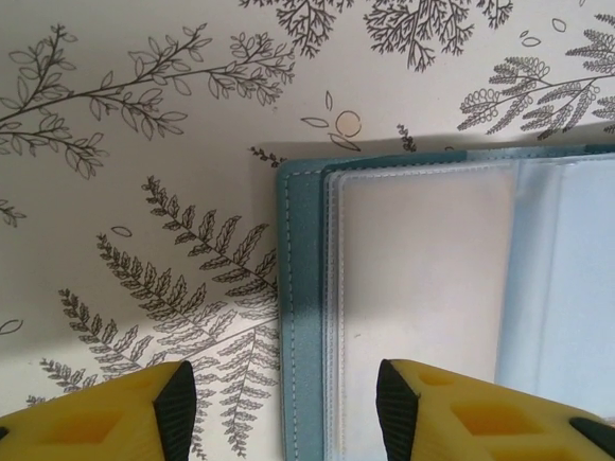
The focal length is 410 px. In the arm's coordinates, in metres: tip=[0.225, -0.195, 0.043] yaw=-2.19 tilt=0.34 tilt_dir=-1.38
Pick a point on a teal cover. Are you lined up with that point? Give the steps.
Teal cover: at (303, 323)
Going straight down, the gripper lands at: (261, 321)
Gap right in the image ≈ 0.010 m
Gap up in the image ≈ 0.003 m
Image right, in the arm's axes = (cos(yaw), sin(yaw)) = (cos(-2.19), sin(-2.19)) = (-0.580, -0.814)
Image up, in the arm's axes = (-sin(yaw), cos(yaw)) = (0.814, -0.580)
Move = gap right * image right + gap up * image up = 0.010 * (-0.580, -0.814) + 0.003 * (0.814, -0.580) = (-0.003, -0.010) m
Goal = tip + move = (0.225, -0.195) + (-0.003, -0.010) = (0.222, -0.205) m
Distance to move = sqrt((-0.003)^2 + (-0.010)^2) = 0.010 m
Lined up (within 0.02 m)? 0.010 < 0.02, so yes
